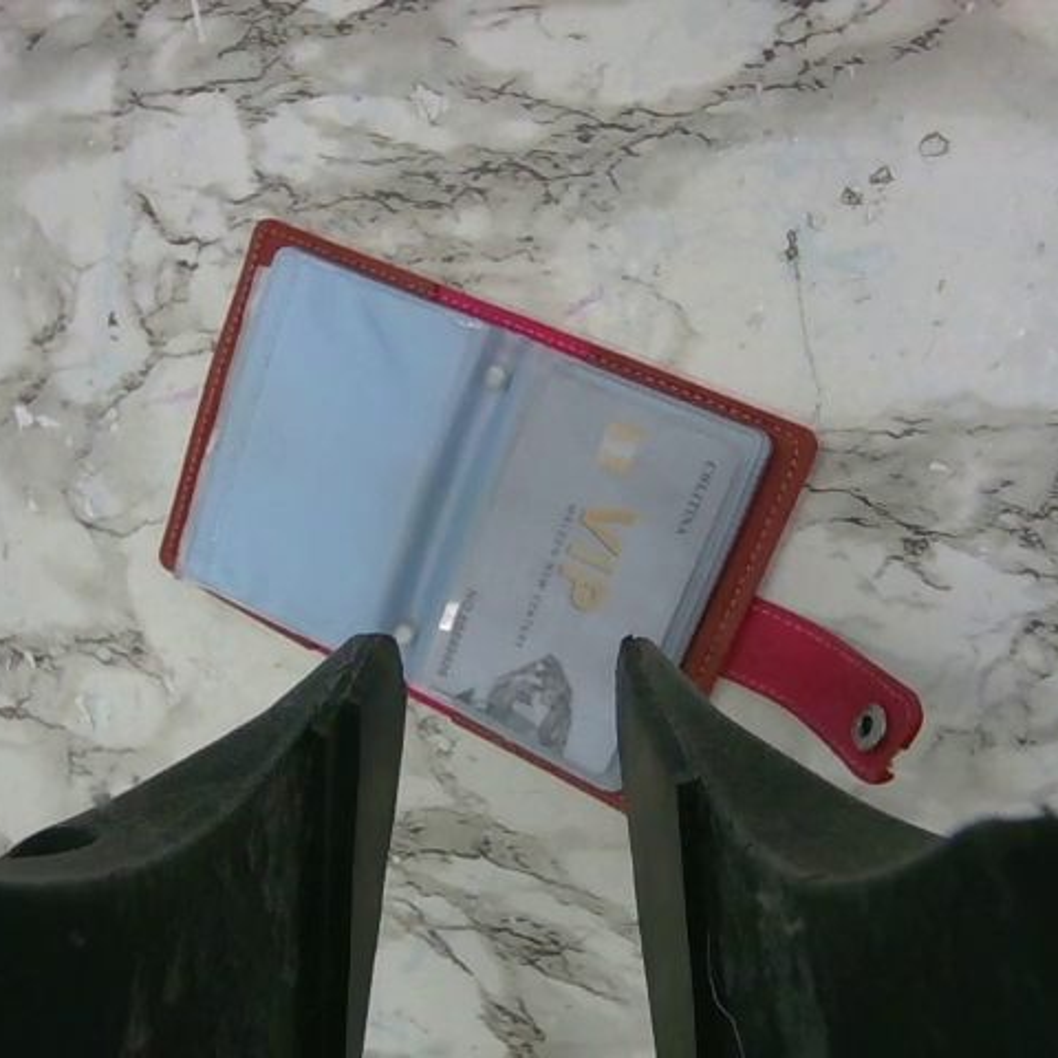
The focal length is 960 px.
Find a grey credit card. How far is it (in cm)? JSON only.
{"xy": [627, 468], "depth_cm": 22.3}
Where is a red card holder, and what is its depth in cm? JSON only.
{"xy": [757, 644], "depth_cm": 22.6}
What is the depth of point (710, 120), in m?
0.218
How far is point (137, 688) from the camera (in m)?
0.291
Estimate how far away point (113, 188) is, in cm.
27.4
